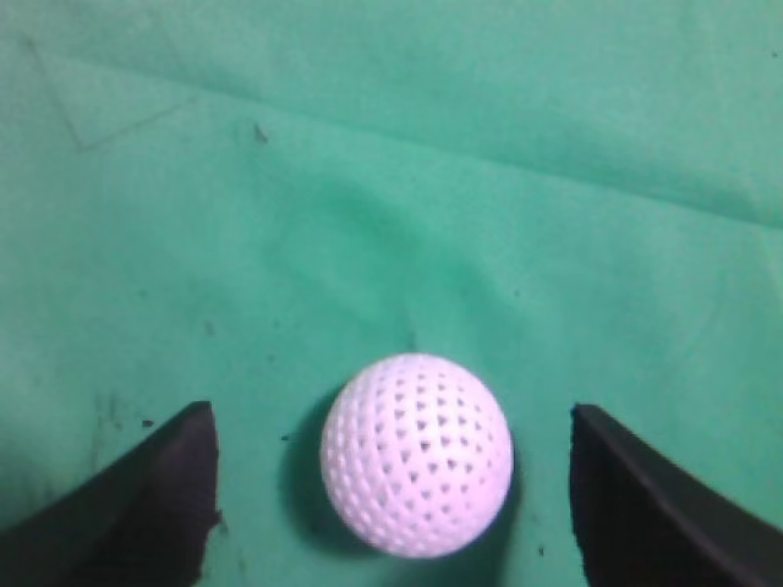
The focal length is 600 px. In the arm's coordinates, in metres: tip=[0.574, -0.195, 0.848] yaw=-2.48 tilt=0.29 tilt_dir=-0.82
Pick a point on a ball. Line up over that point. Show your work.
Ball: at (416, 456)
Spot straight below the gripper: (388, 397)
Gap right in the image ≈ 0.005 m
Gap up in the image ≈ -0.009 m
Image right, in the arm's axes = (cos(yaw), sin(yaw)) = (cos(-2.48), sin(-2.48)) = (-0.789, -0.614)
Image up, in the arm's axes = (-sin(yaw), cos(yaw)) = (0.614, -0.789)
Move = gap right · image right + gap up · image up = 0.005 · (-0.789, -0.614) + (-0.009) · (0.614, -0.789) = (-0.009, 0.004) m
New position = tip + move = (0.574, -0.195) + (-0.009, 0.004) = (0.565, -0.191) m
Distance to move = √((-0.009)² + 0.004²) = 0.010 m
Already lined up (within 0.02 m)? 0.010 < 0.02, so yes
